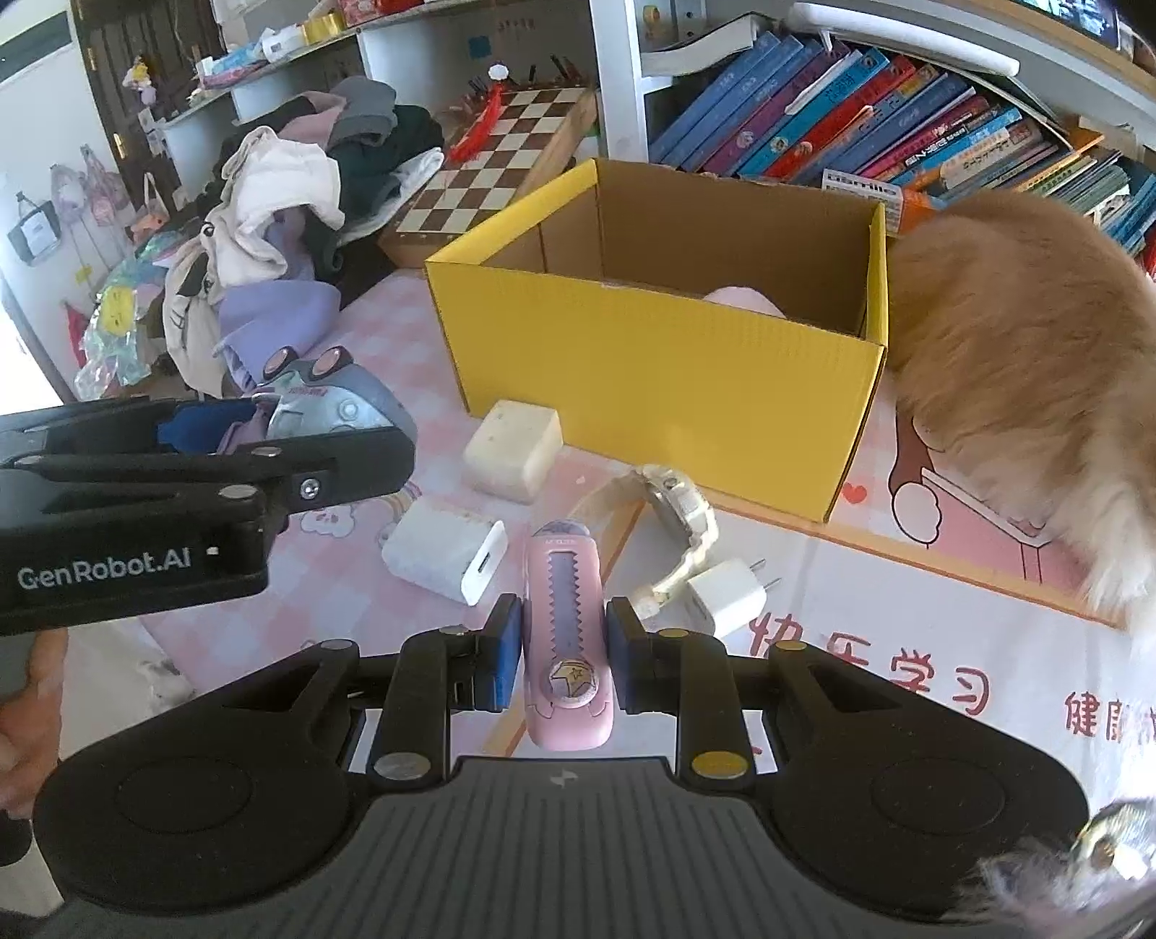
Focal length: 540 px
The white charger located at (445, 553) is the target. Which way does the box located at (651, 376) have to move in the image to reach it, right or left?
=> left
With the cream block located at (514, 452) as reference, answer right or left: where is the small white plug located at (727, 596) in the image?
=> right
Quick one: is the white charger located at (445, 553) closer to the lens than the pink utility knife located at (568, 636), or farther?
=> farther
To get the pink utility knife located at (568, 636) over to the small white plug located at (727, 596), would it have to move closer to the camera or farther from the camera?
=> farther
